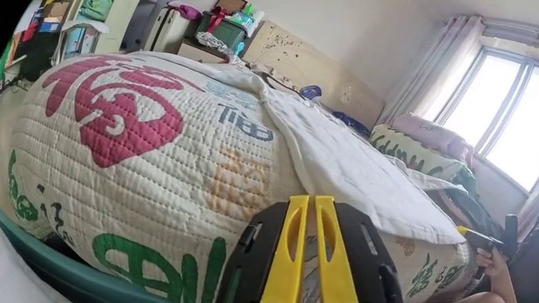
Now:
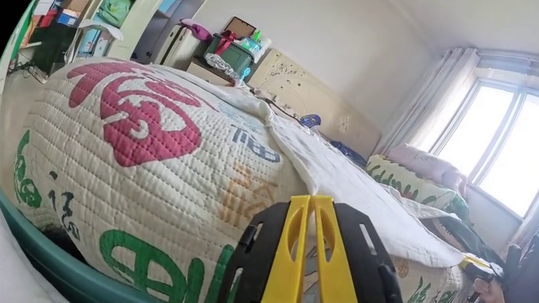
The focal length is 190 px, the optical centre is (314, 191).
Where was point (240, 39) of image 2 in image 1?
[232, 14]
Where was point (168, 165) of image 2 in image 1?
[148, 158]
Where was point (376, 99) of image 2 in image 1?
[378, 68]
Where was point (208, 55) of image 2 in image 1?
[199, 34]
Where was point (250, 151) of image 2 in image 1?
[240, 131]
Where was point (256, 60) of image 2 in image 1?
[250, 34]
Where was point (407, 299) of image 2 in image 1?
[413, 277]
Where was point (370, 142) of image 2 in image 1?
[373, 112]
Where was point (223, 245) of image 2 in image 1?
[213, 238]
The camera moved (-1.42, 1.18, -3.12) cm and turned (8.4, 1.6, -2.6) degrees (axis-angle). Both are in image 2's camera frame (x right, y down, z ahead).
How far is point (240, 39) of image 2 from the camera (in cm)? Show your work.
Match in image 1: (232, 14)
Lens distortion: too large to triangulate
Depth ≈ 210.2 cm
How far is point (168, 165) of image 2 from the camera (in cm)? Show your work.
Match in image 1: (148, 158)
Lens distortion: too large to triangulate
Depth ≈ 21.5 cm
